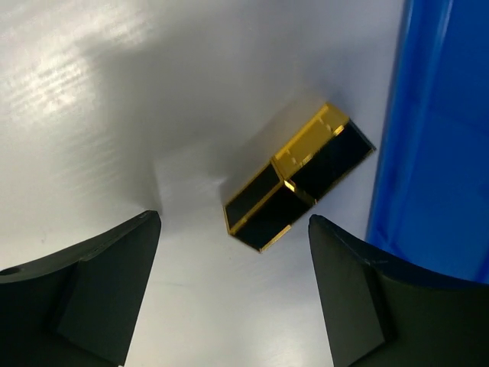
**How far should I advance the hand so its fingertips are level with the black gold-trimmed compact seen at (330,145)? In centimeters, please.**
Around 1.0 centimeters forward.

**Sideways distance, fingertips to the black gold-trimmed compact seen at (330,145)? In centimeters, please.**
Just about 4.2 centimeters to the right.

